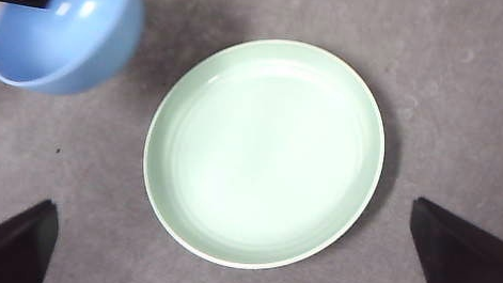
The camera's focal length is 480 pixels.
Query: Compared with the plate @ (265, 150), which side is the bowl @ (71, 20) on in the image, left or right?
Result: Left
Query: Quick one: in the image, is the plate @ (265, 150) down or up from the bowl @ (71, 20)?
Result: Down
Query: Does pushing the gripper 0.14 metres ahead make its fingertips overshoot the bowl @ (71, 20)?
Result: No
